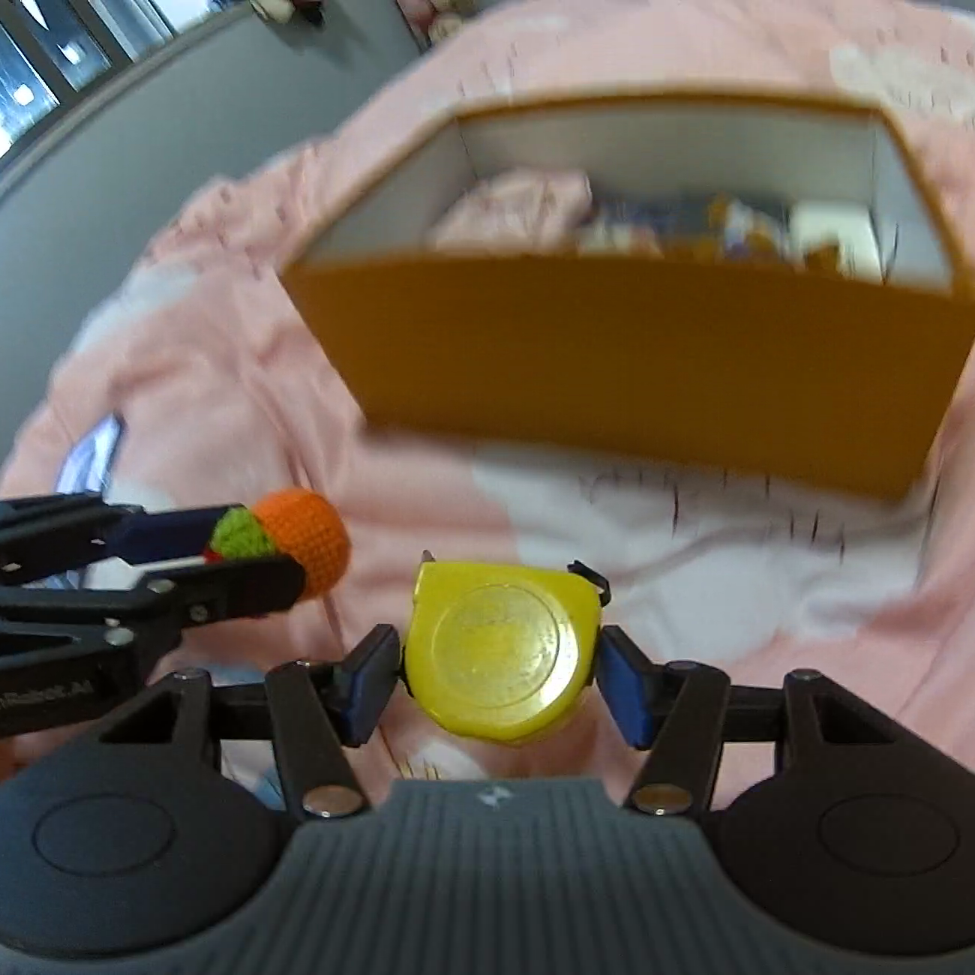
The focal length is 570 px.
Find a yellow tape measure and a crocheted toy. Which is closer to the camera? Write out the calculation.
Yellow tape measure: pixel (505, 649), depth ≈ 12.9 cm
Crocheted toy: pixel (292, 537), depth ≈ 17.6 cm
Compare the depths: 12.9 < 17.6
Answer: yellow tape measure
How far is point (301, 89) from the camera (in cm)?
134.0
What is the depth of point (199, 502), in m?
0.265
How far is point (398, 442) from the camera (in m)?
0.311
